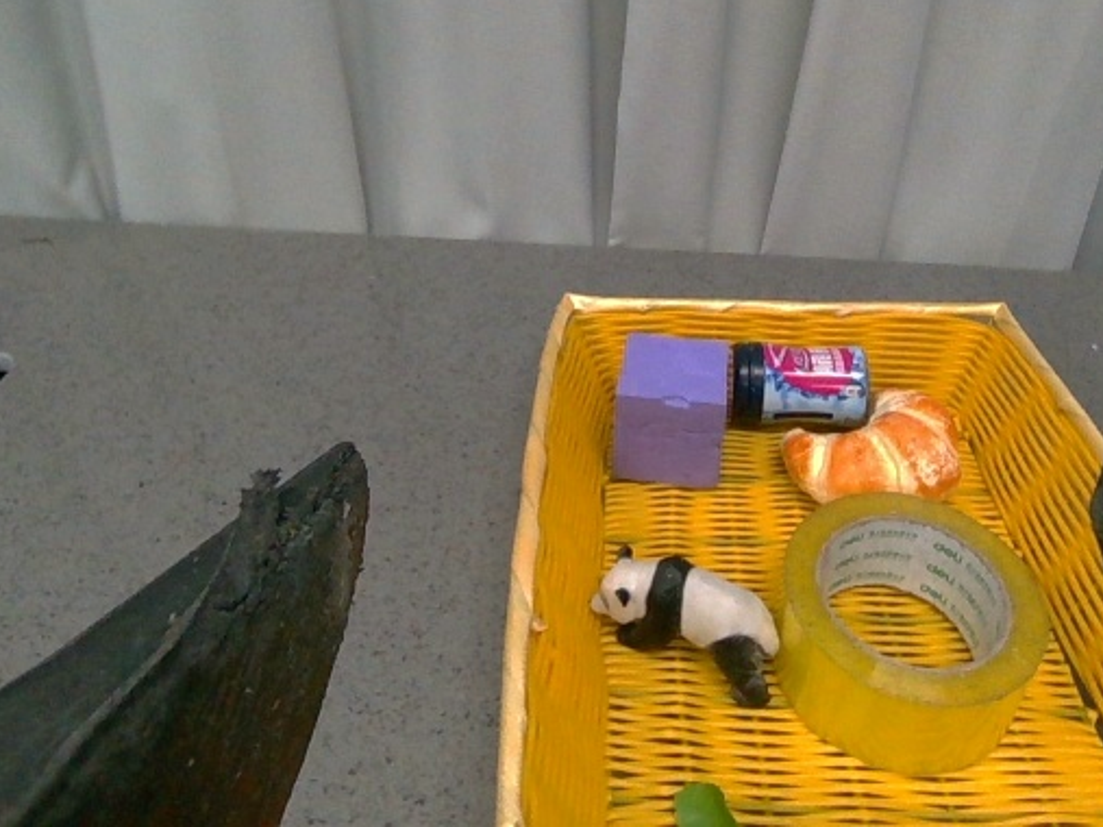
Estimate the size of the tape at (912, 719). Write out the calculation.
Actual size ≈ 11.8 cm
Edges: (843, 750), (957, 512)
Apparent size = √((957 − 843)² + (750 − 512)²) = 264 px
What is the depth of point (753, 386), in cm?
49.6
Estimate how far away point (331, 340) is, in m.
0.582
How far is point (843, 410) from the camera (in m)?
0.498
